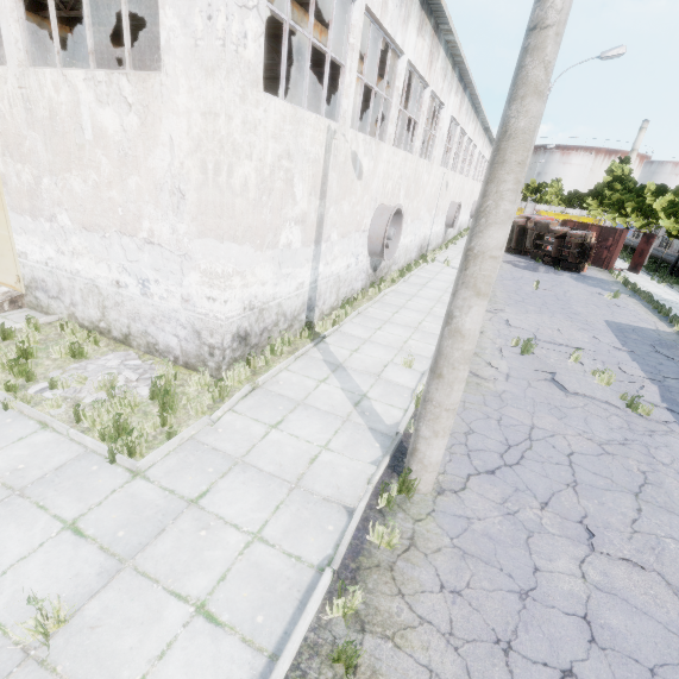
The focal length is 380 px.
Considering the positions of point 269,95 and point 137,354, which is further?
point 137,354

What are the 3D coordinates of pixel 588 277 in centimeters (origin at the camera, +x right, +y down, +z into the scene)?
(1677, -416, 2624)

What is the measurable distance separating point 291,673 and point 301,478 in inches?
97.1

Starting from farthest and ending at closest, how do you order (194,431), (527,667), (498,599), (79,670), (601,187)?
(601,187) > (194,431) > (498,599) > (527,667) > (79,670)

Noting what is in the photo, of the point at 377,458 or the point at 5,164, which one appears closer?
the point at 377,458

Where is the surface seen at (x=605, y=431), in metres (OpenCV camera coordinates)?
(5.67, 1.96, 8.23)

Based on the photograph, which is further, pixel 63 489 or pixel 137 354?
pixel 137 354

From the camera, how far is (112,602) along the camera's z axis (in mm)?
3805

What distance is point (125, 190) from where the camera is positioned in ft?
24.0

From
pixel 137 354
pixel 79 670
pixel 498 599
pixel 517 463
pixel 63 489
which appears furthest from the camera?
pixel 137 354

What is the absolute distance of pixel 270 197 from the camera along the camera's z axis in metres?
7.74

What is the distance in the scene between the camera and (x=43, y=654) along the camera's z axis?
333 cm

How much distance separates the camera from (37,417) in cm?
605

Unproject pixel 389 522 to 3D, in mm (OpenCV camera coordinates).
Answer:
(616, 2288, 4729)

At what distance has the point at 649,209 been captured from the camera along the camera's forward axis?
34.1 m

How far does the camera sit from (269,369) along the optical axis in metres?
8.71

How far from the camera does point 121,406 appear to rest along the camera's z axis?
258 inches

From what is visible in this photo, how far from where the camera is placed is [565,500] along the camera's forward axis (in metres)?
6.12

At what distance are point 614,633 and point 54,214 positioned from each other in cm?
1194

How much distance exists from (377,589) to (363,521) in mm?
930

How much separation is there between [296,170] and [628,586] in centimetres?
893

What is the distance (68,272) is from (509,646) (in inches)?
418

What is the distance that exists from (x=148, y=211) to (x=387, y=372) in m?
6.15
